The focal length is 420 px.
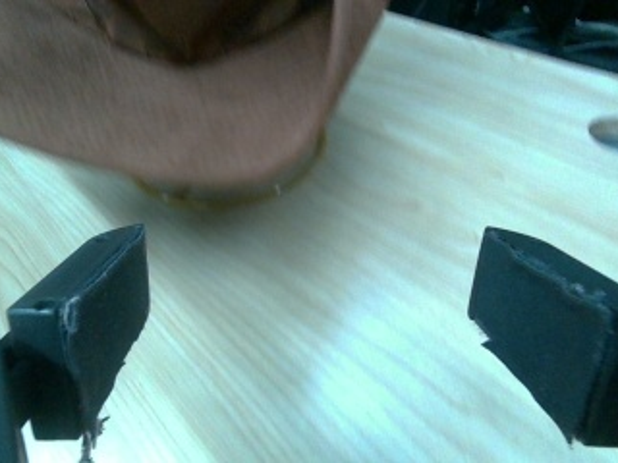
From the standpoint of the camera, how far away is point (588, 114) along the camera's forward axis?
14.16 inches

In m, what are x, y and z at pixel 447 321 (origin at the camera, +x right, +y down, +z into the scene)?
(0.072, 0.047, 0.228)

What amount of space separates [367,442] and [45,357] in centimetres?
15.9

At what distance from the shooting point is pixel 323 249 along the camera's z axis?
0.861ft

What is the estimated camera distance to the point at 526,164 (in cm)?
31.7

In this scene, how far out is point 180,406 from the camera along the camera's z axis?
0.638 feet

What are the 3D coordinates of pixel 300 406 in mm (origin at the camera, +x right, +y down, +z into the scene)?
(-4, 82, 196)

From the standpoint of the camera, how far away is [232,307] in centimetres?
23.2

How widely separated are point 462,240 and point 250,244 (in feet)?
0.430

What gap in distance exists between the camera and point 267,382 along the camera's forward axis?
0.667 feet

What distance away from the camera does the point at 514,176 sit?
309mm

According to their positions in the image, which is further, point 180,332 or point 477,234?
point 477,234

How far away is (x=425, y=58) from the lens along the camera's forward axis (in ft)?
1.430

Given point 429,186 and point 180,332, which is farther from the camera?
point 429,186

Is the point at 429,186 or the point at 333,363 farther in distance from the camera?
the point at 429,186

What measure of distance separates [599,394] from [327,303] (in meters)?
0.170

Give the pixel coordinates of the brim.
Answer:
(149, 87)

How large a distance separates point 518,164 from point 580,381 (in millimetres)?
278
